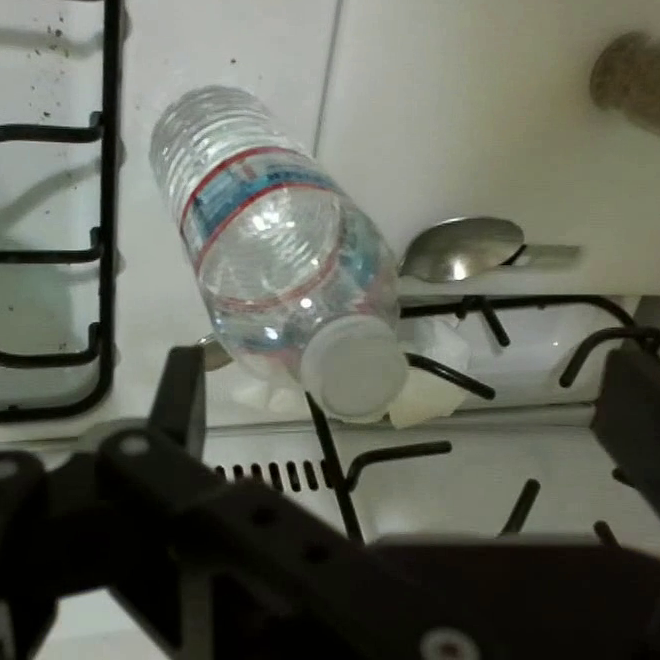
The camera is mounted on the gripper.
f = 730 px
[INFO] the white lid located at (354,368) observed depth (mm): 199
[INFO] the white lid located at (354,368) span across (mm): 28
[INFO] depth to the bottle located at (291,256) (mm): 211
